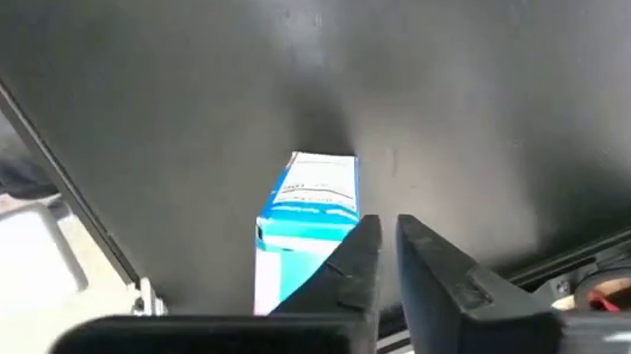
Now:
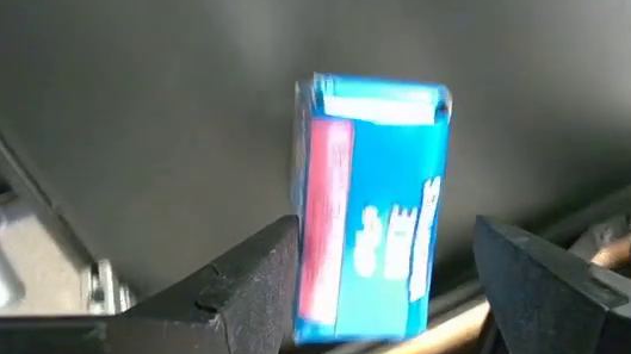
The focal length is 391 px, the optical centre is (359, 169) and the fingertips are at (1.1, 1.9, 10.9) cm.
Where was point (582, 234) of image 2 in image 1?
[541, 283]
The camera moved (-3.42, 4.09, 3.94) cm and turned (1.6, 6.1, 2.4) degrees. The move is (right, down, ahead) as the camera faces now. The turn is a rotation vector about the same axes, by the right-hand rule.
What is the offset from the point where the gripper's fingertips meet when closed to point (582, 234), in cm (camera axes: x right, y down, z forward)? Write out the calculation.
In image 1: (541, 283)
Lens distortion: small
Without the rotation = (541, 283) rotated by (-1.6, -6.1, -2.4) degrees = (498, 283)
Shift in x = 498 − 582 = -84 px
Pixels from centre = 498 − 359 = 139 px
Depth = (focal length × move right − pixels from centre × move ahead) / shift = (391 × (-3.42) − 139 × 3.94) / (-84) = (-1337.22 − 547.66) / (-84) = -1884.88 / (-84) = 22.4 cm
Right of the camera ≈ 12.9 cm
Down from the camera ≈ 3.8 cm
Offset = (right, down, depth) − fingertips = (12.9, 3.8, 22.4) − (1.1, 1.9, 10.9) = (11.8, 1.9, 11.5) cm
Would closing now pinch that exact spot? no
